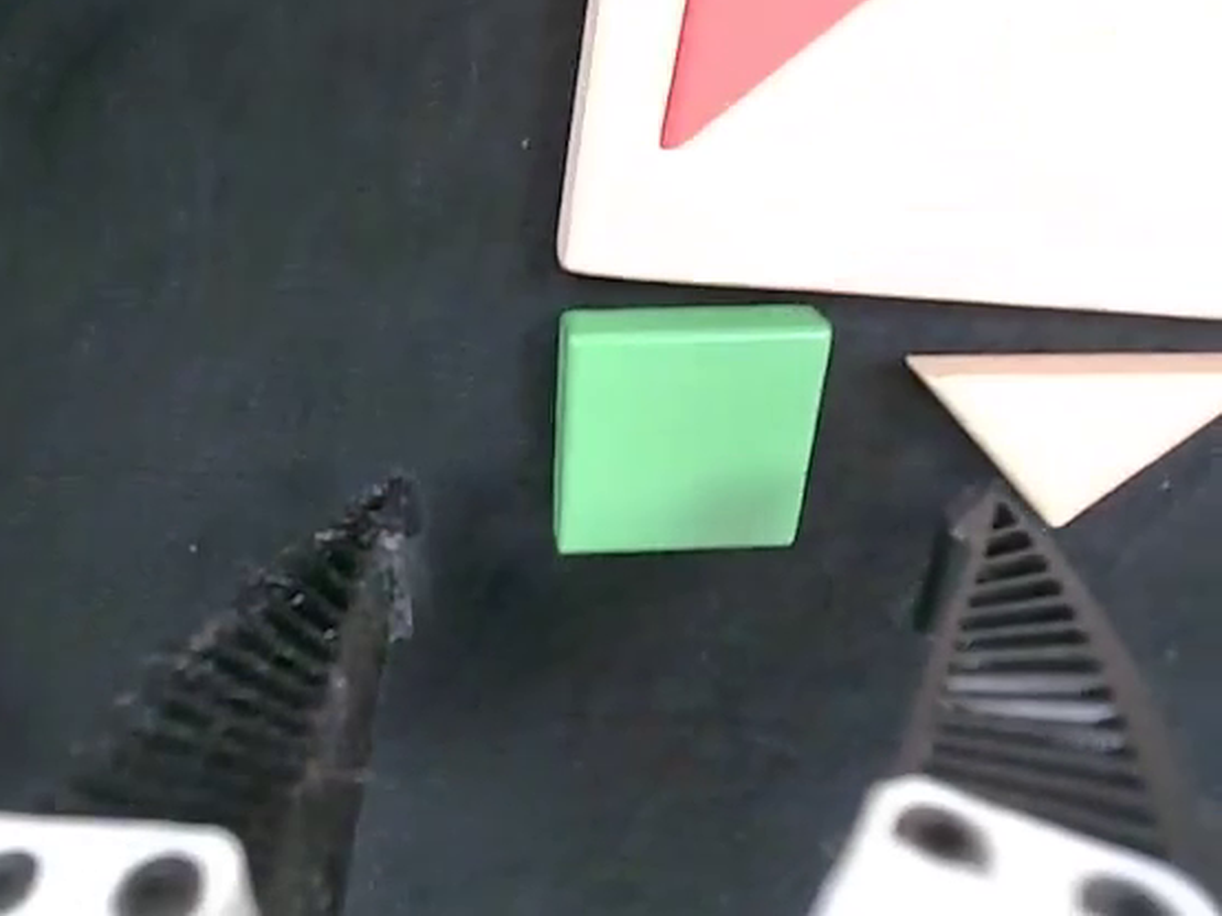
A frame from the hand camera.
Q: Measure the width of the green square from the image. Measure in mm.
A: roughly 38 millimetres
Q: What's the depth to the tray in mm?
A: roughly 135 millimetres
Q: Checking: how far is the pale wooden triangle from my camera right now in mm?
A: roughly 153 millimetres
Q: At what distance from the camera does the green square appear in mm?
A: roughly 143 millimetres
